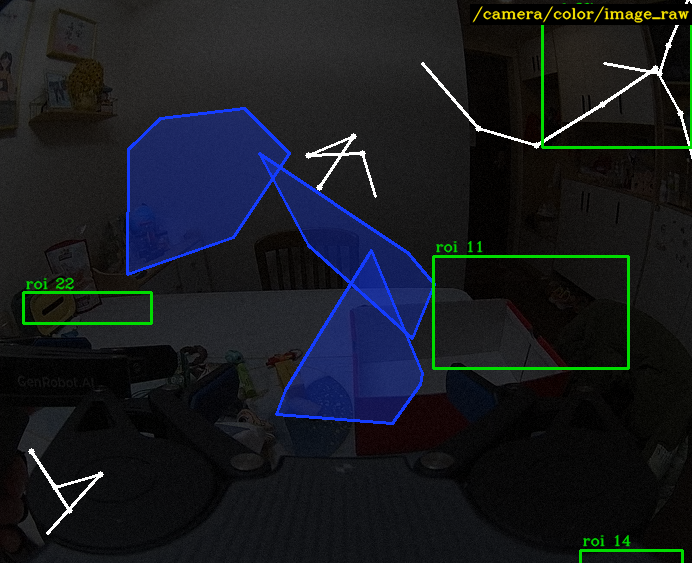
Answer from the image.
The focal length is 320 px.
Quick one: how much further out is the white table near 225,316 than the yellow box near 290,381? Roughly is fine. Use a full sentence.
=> From the viewpoint, the white table near 225,316 is farther than the yellow box near 290,381 by approximately 269 millimeters.
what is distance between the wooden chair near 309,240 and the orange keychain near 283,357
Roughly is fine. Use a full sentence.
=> The estimated distance from the orange keychain near 283,357 to the wooden chair near 309,240 is 878 millimeters.
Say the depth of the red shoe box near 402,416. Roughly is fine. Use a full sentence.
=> As far as I can tell, the red shoe box near 402,416 is 344 millimeters from the camera.
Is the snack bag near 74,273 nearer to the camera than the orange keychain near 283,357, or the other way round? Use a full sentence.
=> Comparing the orange keychain near 283,357 with the snack bag near 74,273, the nearer to the camera is the orange keychain.
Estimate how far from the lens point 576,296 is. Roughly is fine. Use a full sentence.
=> The depth of point 576,296 is 2071 millimeters.
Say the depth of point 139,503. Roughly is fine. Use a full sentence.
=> Point 139,503 is at a depth of 37 millimeters.
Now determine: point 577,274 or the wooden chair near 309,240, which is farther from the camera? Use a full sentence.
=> Measured from the camera, the farther of point 577,274 and the wooden chair near 309,240 is point 577,274.
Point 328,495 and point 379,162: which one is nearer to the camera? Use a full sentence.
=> In this photo, of point 328,495 and point 379,162, the one closer to the camera is point 328,495.
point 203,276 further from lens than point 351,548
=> Yes.
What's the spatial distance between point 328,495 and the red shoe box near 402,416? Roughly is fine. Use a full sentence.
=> From point 328,495 to the red shoe box near 402,416 it is 325 millimeters.
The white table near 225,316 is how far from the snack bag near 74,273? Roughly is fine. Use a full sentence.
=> The real-world distance between the snack bag near 74,273 and the white table near 225,316 is approximately 558 millimeters.
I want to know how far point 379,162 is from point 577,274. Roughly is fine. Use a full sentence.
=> As the crow flies, point 379,162 to point 577,274 is 1847 millimeters.
